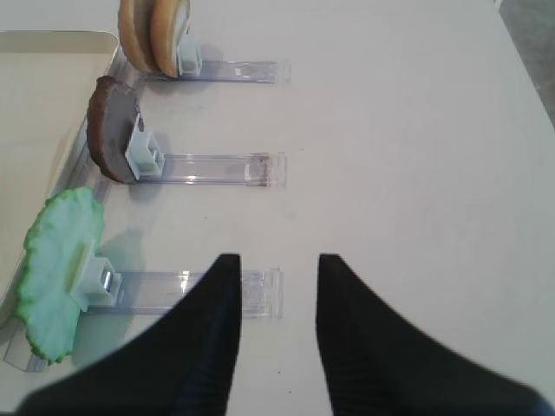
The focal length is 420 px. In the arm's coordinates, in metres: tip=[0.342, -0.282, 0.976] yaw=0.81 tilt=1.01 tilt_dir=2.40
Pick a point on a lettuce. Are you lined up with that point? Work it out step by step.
Lettuce: at (56, 273)
Where the gripper would land if lowered straight down: (286, 411)
Offset right in the picture ≈ -0.144 m
Offset up in the picture ≈ 0.067 m
Picture right, in the arm's axes = (cos(yaw), sin(yaw)) = (cos(0.81), sin(0.81)) = (0.689, 0.724)
Picture up, in the arm's axes = (-sin(yaw), cos(yaw)) = (-0.724, 0.689)
Move = offset right × picture right + offset up × picture up = -0.144 × (0.689, 0.724) + 0.067 × (-0.724, 0.689) = (-0.148, -0.058) m
New position = tip + move = (0.342, -0.282) + (-0.148, -0.058) = (0.194, -0.340) m
Length of the move = √((-0.148)² + (-0.058)²) = 0.159 m
Lined up (within 0.02 m)? 0.159 ≥ 0.02, so no
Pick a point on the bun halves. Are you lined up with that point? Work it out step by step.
Bun halves: at (154, 35)
Where the gripper would land if lowered straight down: (286, 411)
Offset right in the picture ≈ -0.126 m
Offset up in the picture ≈ 0.324 m
Picture right, in the arm's axes = (cos(yaw), sin(yaw)) = (cos(0.81), sin(0.81)) = (0.689, 0.724)
Picture up, in the arm's axes = (-sin(yaw), cos(yaw)) = (-0.724, 0.689)
Move = offset right × picture right + offset up × picture up = -0.126 × (0.689, 0.724) + 0.324 × (-0.724, 0.689) = (-0.321, 0.132) m
New position = tip + move = (0.342, -0.282) + (-0.321, 0.132) = (0.021, -0.150) m
Length of the move = √((-0.321)² + 0.132²) = 0.347 m
Lined up (within 0.02 m)? 0.347 ≥ 0.02, so no
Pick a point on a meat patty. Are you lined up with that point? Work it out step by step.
Meat patty: at (111, 130)
Where the gripper would land if lowered straight down: (286, 411)
Offset right in the picture ≈ -0.137 m
Offset up in the picture ≈ 0.191 m
Picture right, in the arm's axes = (cos(yaw), sin(yaw)) = (cos(0.81), sin(0.81)) = (0.689, 0.724)
Picture up, in the arm's axes = (-sin(yaw), cos(yaw)) = (-0.724, 0.689)
Move = offset right × picture right + offset up × picture up = -0.137 × (0.689, 0.724) + 0.191 × (-0.724, 0.689) = (-0.233, 0.032) m
New position = tip + move = (0.342, -0.282) + (-0.233, 0.032) = (0.109, -0.250) m
Length of the move = √((-0.233)² + 0.032²) = 0.235 m
Lined up (within 0.02 m)? 0.235 ≥ 0.02, so no
